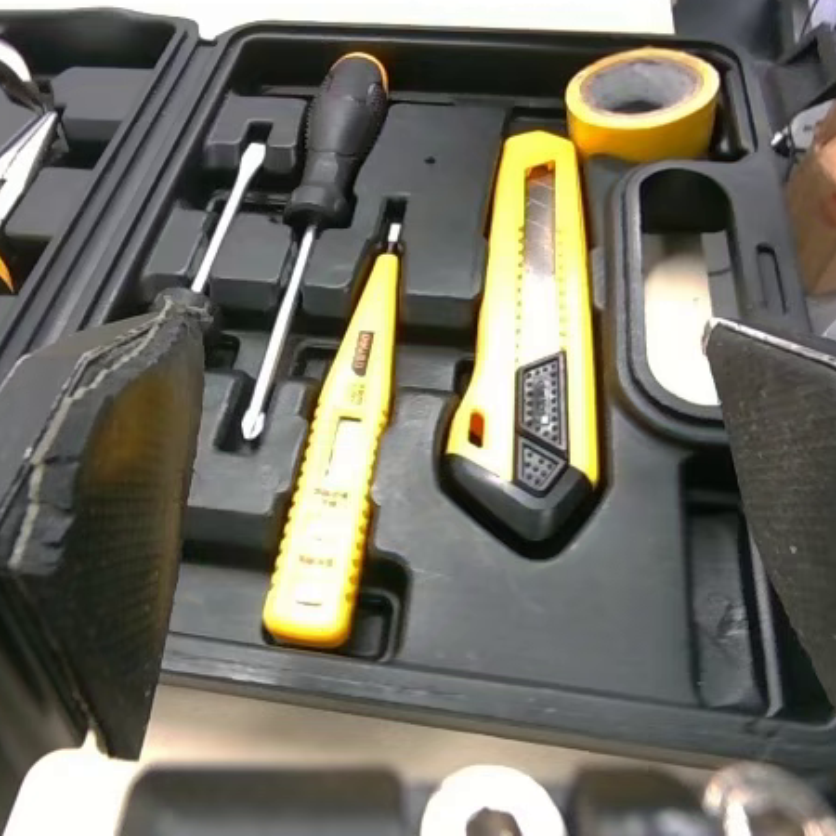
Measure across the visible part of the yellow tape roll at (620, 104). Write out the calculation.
Actual size ≈ 4.4 cm
Opposite edges: (567, 104), (714, 104)
Size in the image = 714 - 567 = 147 px
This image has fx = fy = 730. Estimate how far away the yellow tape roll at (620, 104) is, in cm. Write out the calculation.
Distance = focal length × actual size / size in the image = 730 × 4.4 / 147 = 21.9 cm
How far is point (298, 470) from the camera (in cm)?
16.8
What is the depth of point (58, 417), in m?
0.064
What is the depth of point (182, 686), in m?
0.139
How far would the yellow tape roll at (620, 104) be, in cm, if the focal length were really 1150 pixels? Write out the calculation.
Distance = focal length × actual size / size in the image = 1150 × 4.4 / 147 = 34.4 cm
